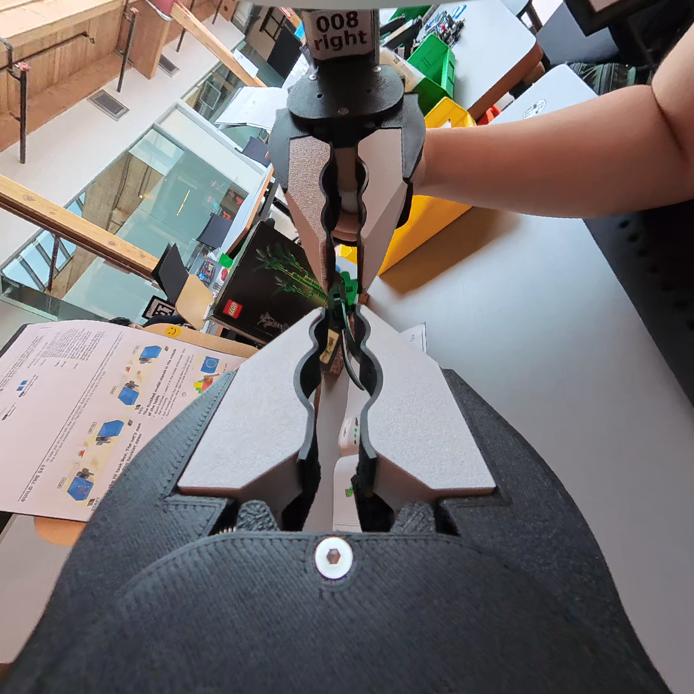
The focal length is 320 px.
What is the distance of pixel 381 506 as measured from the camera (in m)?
0.40

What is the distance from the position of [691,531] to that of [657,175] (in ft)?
0.88

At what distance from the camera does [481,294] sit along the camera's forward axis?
44.5cm

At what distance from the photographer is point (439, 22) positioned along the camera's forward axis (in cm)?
94.9

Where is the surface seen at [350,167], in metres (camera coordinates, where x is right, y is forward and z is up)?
(0.003, 0.208, 0.120)

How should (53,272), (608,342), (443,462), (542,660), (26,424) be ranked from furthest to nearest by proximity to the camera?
(53,272)
(26,424)
(608,342)
(443,462)
(542,660)

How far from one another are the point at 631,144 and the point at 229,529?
0.37m

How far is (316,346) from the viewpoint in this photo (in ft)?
0.35

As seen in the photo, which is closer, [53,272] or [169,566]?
[169,566]

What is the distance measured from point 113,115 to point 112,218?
75.39 inches

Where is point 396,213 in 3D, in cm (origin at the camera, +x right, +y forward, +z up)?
(2.5, 16.3, 7.0)

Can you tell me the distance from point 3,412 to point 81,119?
6146 millimetres

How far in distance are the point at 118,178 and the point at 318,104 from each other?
5966mm

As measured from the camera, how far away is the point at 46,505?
15.64 inches

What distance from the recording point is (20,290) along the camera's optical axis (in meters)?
3.46

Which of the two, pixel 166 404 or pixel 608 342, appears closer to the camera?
pixel 608 342

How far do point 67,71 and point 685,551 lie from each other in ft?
23.64

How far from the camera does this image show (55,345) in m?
0.51

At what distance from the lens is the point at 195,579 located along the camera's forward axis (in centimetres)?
4.9

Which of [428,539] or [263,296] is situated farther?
[263,296]

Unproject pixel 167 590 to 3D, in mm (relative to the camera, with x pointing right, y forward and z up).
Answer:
(-27, 48, -36)

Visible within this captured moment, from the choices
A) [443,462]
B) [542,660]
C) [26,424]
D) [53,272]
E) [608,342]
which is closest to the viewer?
[542,660]

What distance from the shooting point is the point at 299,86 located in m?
0.20
